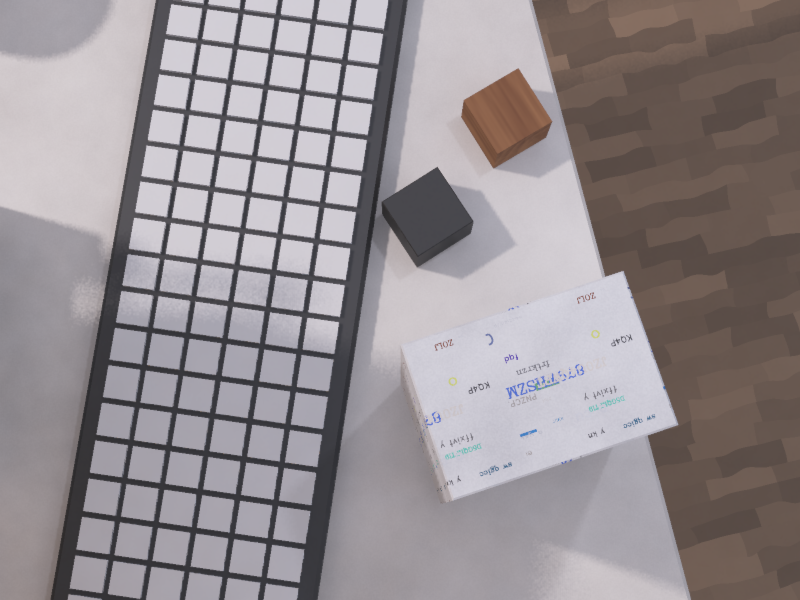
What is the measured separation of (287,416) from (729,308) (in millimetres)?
855

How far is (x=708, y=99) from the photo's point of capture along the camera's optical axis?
1533 millimetres

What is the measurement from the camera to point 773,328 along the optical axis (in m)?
1.499

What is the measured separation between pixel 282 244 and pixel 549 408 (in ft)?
0.729

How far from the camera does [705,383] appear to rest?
1.491 metres

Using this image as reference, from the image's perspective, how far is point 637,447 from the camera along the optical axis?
75.5cm

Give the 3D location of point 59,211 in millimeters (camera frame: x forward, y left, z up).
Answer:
(772, 177, 46)

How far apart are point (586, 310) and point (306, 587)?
0.769ft

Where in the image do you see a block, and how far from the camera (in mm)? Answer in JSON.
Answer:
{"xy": [506, 118], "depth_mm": 746}

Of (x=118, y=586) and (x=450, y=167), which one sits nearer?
(x=118, y=586)

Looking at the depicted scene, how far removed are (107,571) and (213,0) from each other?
29.6 cm

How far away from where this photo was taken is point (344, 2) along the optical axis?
0.771 m

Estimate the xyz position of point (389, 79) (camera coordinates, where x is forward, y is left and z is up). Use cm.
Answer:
(76.8, 0.5, 11.4)

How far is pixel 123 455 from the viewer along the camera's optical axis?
0.737 metres

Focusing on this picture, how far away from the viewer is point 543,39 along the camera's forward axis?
154.3cm

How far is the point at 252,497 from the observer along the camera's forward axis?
73.7cm
